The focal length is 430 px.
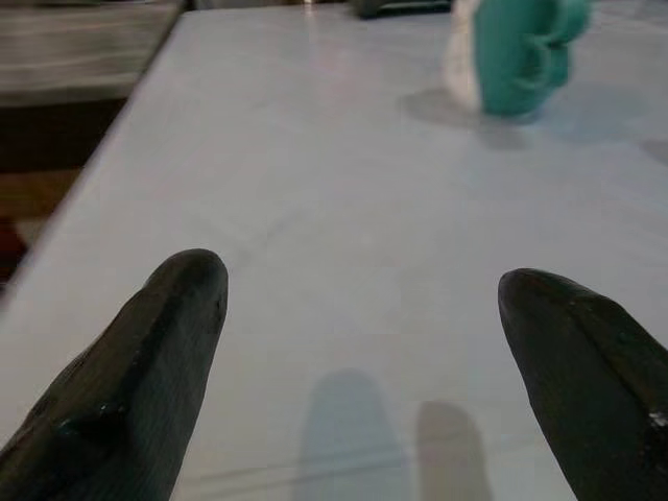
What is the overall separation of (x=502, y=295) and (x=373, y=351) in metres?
0.060

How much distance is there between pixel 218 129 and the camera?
30.5cm

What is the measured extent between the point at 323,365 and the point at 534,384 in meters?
0.075

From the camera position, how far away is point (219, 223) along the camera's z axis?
0.211m

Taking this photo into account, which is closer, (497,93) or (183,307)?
(183,307)

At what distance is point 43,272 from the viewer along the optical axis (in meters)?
0.188

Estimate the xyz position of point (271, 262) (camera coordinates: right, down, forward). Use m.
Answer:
(-0.029, 0.006, 0.187)

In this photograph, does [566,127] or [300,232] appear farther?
[566,127]

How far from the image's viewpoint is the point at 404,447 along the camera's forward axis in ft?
0.403

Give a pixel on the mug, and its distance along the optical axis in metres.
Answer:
[511,52], 0.255 metres

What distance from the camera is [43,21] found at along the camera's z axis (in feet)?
2.763

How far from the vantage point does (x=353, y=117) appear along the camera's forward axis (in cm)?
31.0

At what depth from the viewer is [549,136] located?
278 millimetres

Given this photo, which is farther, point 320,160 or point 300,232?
point 320,160

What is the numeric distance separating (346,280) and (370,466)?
0.076 meters

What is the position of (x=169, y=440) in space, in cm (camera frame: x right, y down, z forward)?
(-2.8, 3.2, 7.0)

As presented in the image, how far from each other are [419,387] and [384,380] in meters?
0.011

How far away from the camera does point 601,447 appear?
6.6cm
